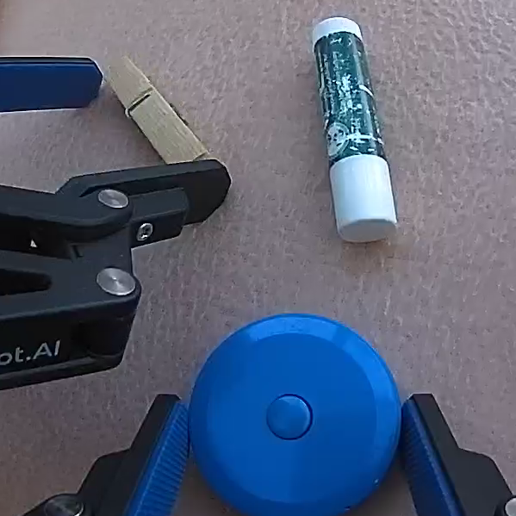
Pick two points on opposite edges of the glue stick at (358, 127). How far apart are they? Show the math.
True size ≈ 1.5 cm
Edges: (324, 133), (379, 125)
Size in the image = sqrt((379 - 324)^2 + (133 - 125)^2) = 56 px
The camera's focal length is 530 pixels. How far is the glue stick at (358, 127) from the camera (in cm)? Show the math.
Distance = focal length * true size / size in the image = 530 * 1.5 / 56 = 14.2 cm
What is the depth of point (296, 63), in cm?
16.6
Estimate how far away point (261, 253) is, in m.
0.147
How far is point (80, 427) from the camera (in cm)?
14.3
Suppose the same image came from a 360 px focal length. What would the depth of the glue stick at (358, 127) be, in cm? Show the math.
Distance = focal length * true size / size in the image = 360 * 1.5 / 56 = 9.6 cm
